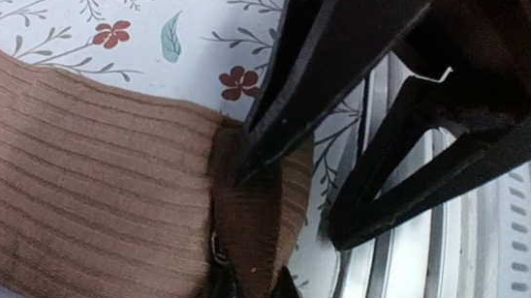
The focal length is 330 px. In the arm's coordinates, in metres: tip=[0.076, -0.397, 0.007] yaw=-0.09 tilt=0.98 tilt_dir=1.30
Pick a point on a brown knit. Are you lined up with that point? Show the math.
Brown knit: at (81, 181)
Where the gripper would land if it went straight down: (255, 280)
Error right in the image ≈ -0.059 m
Error up in the image ≈ 0.028 m
Image right, in the arm's axes = (cos(yaw), sin(yaw)) = (cos(-0.09), sin(-0.09)) = (0.996, -0.090)
Image up, in the arm's axes = (-sin(yaw), cos(yaw)) = (0.090, 0.996)
Move = error right · image right + error up · image up = -0.059 · (0.996, -0.090) + 0.028 · (0.090, 0.996) = (-0.056, 0.033) m
New position = tip + move = (0.076, -0.397) + (-0.056, 0.033) = (0.020, -0.364) m
Length of the move = √((-0.056)² + 0.033²) = 0.065 m
Lined up (within 0.02 m)? 0.065 ≥ 0.02, so no
